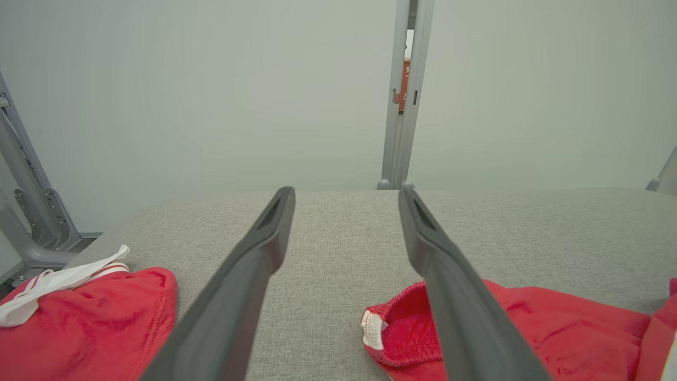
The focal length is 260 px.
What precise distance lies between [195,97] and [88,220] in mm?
567

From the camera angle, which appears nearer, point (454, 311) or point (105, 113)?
point (454, 311)

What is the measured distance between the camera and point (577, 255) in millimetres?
303

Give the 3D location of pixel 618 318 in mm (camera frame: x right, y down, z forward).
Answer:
(244, 119, 212)

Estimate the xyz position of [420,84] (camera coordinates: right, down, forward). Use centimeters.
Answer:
(20.7, -24.9, 65.9)

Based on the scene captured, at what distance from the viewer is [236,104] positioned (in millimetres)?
666

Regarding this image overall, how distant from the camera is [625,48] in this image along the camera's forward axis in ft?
2.08

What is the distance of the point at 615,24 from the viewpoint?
0.61 metres

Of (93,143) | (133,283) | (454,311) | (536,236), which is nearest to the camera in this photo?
(454,311)

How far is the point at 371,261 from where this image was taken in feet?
0.95

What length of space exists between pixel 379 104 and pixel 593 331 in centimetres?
60.1

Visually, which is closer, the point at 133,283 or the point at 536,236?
the point at 133,283

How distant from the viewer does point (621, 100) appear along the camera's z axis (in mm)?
695

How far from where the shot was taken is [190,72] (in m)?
0.63

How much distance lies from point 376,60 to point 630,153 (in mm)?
860

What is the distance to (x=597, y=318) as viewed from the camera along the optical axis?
0.21 m

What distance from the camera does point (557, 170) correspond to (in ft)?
2.57

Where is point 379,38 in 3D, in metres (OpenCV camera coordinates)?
(0.097, -0.343, 0.617)

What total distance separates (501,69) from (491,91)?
55 mm

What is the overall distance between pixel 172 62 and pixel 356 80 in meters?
0.45

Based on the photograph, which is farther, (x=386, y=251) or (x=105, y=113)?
(x=105, y=113)

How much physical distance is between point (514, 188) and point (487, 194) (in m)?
0.44

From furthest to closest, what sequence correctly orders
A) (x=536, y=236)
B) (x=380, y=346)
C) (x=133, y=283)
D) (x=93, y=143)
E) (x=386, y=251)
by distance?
(x=93, y=143) > (x=536, y=236) > (x=386, y=251) > (x=133, y=283) > (x=380, y=346)
